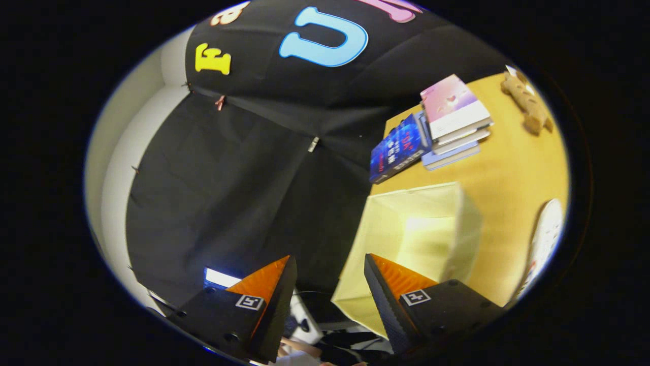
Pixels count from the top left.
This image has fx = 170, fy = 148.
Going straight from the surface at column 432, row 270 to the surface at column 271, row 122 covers 113.5 cm.
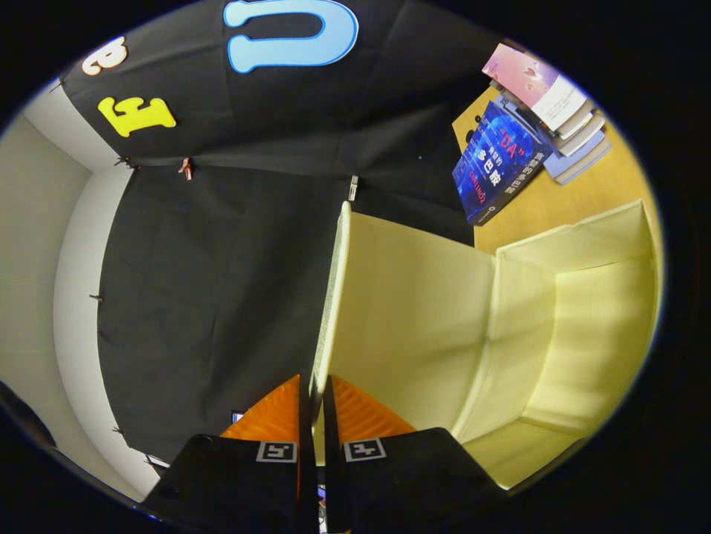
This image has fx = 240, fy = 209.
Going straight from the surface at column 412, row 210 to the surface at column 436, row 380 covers 80.7 cm.
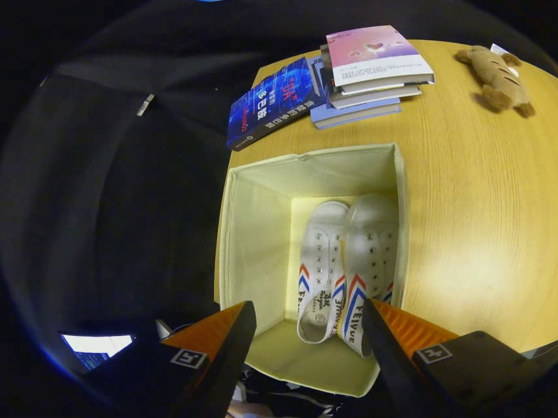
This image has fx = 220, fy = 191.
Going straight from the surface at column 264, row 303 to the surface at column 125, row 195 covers 67.0 cm.
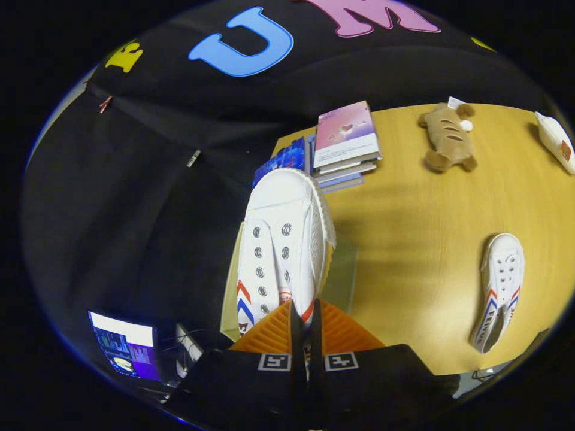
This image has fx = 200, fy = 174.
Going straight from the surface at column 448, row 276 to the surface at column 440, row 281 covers 1.7 cm.
